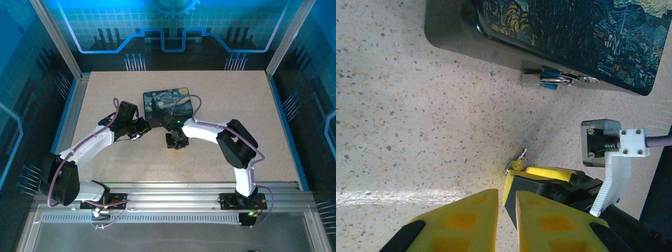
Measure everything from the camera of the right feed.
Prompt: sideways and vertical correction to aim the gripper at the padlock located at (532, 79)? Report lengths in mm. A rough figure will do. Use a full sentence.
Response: You point straight at the padlock located at (532, 79) after moving 25 mm to the right and 19 mm up.

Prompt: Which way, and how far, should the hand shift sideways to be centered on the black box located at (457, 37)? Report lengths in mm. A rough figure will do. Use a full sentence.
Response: The left-right offset of the black box located at (457, 37) with respect to the end effector is 31 mm to the left.

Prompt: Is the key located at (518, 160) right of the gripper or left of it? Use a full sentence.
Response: To grasp the key located at (518, 160), the jaws have to slide right.

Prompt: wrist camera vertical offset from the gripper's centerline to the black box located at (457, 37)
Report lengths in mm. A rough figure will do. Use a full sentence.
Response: According to the wrist camera, the black box located at (457, 37) sits relative to the claw's center line at 64 mm up.

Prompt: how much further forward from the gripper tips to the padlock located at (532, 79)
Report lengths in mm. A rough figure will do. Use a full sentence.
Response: The approach-axis offset between the TCP and the padlock located at (532, 79) is 142 mm.

